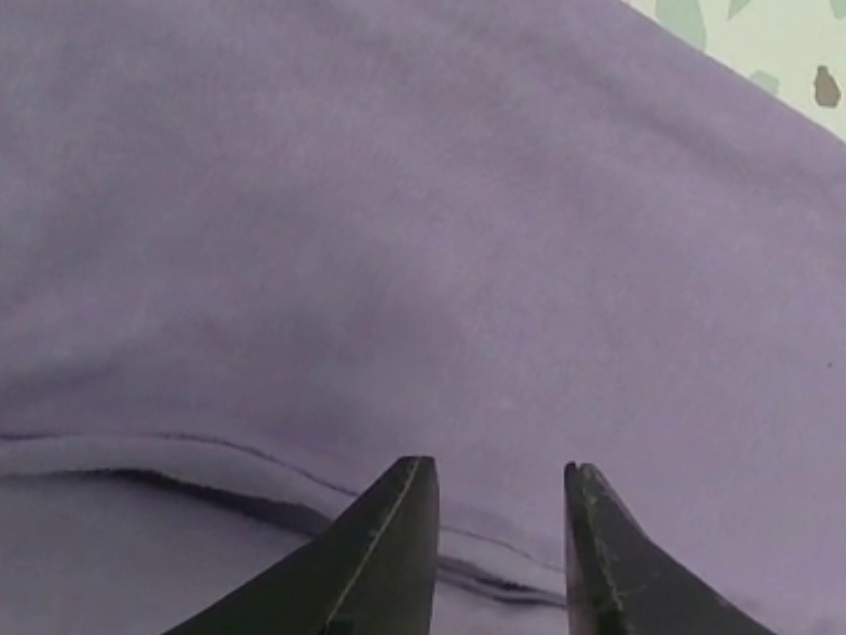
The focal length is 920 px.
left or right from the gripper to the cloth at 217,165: left
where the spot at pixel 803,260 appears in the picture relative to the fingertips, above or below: above
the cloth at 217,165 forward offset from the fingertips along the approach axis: 54mm
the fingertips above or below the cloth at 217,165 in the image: below
